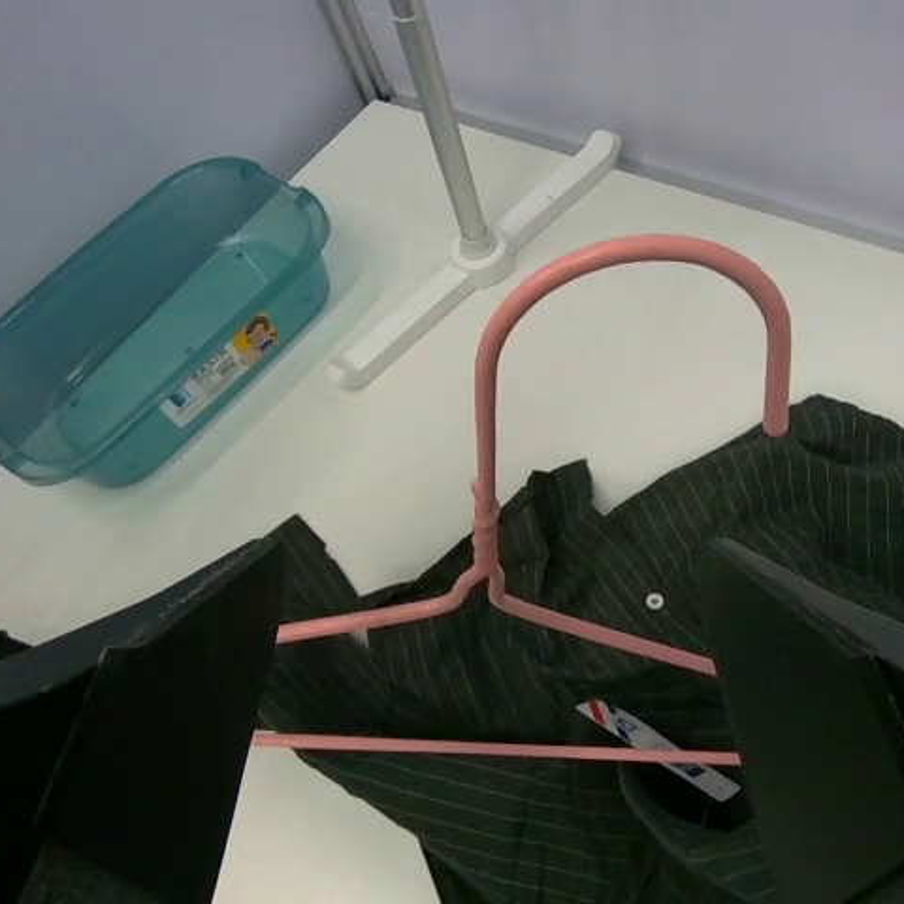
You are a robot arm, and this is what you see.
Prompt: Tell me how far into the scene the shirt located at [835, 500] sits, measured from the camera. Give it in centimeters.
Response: 47.8 centimeters.

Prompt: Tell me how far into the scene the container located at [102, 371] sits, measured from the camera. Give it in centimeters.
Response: 77.3 centimeters.

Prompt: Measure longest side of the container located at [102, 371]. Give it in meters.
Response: 0.365 meters.

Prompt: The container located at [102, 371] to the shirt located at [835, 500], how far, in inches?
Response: 28.0 inches.

